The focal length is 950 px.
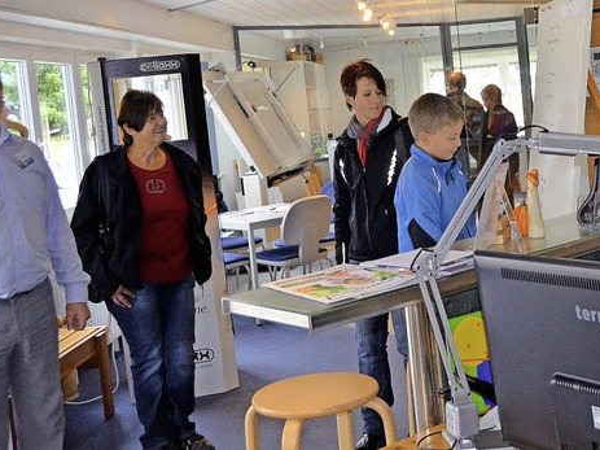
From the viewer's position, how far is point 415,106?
289cm

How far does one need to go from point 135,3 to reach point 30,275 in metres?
5.33

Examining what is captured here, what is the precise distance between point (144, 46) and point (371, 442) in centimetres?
587

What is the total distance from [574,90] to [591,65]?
20.3 inches

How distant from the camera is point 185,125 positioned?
464 centimetres

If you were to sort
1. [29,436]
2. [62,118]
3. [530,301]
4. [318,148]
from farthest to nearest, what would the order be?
[318,148] → [62,118] → [29,436] → [530,301]

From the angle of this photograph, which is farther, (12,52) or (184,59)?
(12,52)

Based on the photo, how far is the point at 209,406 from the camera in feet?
15.5

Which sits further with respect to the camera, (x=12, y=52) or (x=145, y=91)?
(x=12, y=52)

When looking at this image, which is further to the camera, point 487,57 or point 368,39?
point 368,39

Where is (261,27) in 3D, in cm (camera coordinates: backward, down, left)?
(-1067, -221, 43)

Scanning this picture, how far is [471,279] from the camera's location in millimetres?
2149

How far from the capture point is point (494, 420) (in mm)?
1952

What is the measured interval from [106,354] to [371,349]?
1850 millimetres

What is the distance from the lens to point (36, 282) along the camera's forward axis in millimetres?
3031

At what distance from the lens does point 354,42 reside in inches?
508

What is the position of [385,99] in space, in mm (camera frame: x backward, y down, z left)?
(-3549, -471, -320)

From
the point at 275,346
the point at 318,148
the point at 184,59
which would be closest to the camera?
the point at 184,59

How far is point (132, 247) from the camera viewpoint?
3.66 m

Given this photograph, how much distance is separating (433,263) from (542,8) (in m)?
2.97

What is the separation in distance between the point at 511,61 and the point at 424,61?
7.27 m

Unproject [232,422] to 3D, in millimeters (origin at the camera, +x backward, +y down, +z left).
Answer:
(-4437, 917, 313)

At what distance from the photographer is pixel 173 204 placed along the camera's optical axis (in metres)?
3.79
